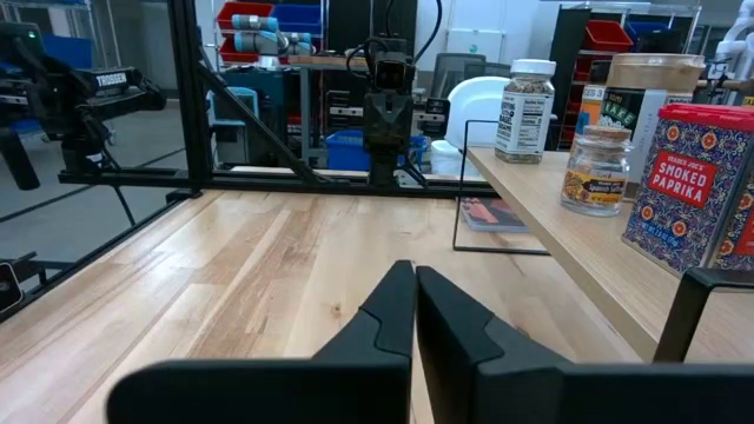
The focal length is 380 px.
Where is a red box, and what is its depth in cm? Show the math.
Pixel: (606, 39)
Edge pixels: (585, 34), (629, 38)
Apparent size = sqrt((629 - 585)^2 + (38 - 34)^2) = 44 px
Physical size: about 50.0 cm
Distance = focal length * physical size / apparent size = 380 * 50.0 / 44 = 431.8 cm
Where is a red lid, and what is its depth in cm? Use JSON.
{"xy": [726, 117], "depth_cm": 17.0}
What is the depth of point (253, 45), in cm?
243.5
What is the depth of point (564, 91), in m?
4.42
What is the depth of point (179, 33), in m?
0.66
